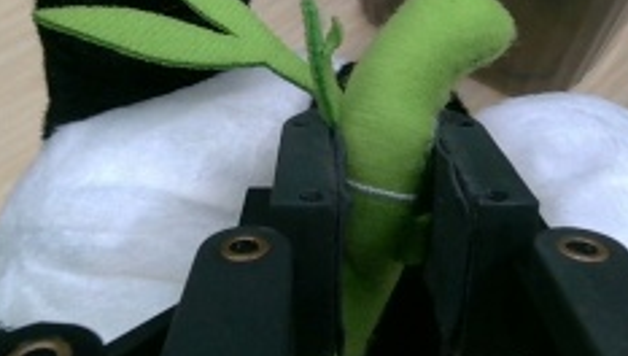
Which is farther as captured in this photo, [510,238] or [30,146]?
[30,146]

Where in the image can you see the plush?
[146,182]

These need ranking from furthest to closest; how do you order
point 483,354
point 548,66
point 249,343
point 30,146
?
point 30,146
point 548,66
point 483,354
point 249,343

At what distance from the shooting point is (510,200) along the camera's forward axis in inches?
2.94

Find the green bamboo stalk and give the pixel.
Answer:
[405,111]

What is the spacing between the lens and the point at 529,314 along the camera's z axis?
0.073m

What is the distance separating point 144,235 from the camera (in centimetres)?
9.5

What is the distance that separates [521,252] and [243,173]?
50 mm

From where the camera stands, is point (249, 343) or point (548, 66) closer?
point (249, 343)

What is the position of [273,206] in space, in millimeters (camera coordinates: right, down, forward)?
(-5, 4, 76)

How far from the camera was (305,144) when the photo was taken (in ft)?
0.303

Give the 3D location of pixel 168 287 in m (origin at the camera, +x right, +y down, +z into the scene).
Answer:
(-0.022, 0.016, 0.091)

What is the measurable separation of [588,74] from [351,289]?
235 mm

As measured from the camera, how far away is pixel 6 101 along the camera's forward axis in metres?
0.299

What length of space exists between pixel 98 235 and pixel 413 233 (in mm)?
51

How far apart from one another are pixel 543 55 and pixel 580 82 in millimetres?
49

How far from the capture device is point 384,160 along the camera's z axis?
3.74 inches

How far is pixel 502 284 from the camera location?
0.078 metres

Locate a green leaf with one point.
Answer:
(146, 33)

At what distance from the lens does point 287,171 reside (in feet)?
0.276
